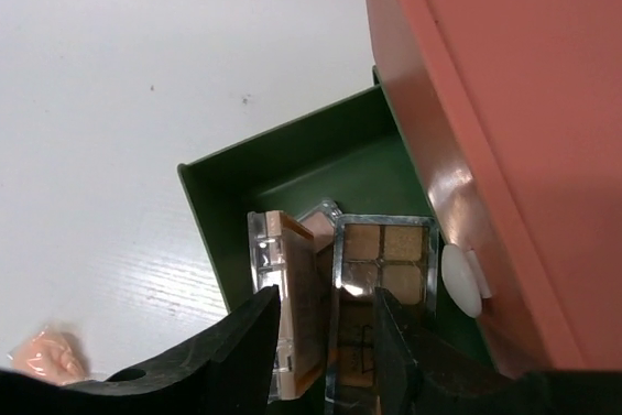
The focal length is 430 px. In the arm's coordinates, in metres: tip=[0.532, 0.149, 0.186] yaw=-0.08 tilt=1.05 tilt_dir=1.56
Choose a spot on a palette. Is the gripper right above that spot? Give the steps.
Palette: pixel (381, 251)
Where the gripper would land: (348, 304)
Offset right in the image ≈ 0.017 m
Offset up in the image ≈ 0.025 m
Image right, in the arm's axes = (cos(yaw), sin(yaw)) = (cos(-0.08), sin(-0.08)) = (0.997, -0.080)
Image up, in the arm's axes = (-sin(yaw), cos(yaw)) = (0.080, 0.997)
Move = offset right · image right + offset up · image up = 0.017 · (0.997, -0.080) + 0.025 · (0.080, 0.997) = (0.019, 0.024) m
New position = tip + move = (0.532, 0.149) + (0.019, 0.024) = (0.551, 0.173) m
Length of the move = √(0.019² + 0.024²) = 0.031 m
Lined up (within 0.02 m)? 0.031 ≥ 0.02, so no
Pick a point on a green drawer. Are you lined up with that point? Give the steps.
Green drawer: pixel (342, 152)
Where the gripper would land: (348, 304)
Offset right in the image ≈ -0.004 m
Offset up in the image ≈ 0.082 m
Image right, in the arm's axes = (cos(yaw), sin(yaw)) = (cos(-0.08), sin(-0.08)) = (0.997, -0.080)
Image up, in the arm's axes = (-sin(yaw), cos(yaw)) = (0.080, 0.997)
Move = offset right · image right + offset up · image up = -0.004 · (0.997, -0.080) + 0.082 · (0.080, 0.997) = (0.003, 0.082) m
New position = tip + move = (0.532, 0.149) + (0.003, 0.082) = (0.535, 0.231) m
Length of the move = √(0.003² + 0.082²) = 0.082 m
Lined up (within 0.02 m)? 0.082 ≥ 0.02, so no
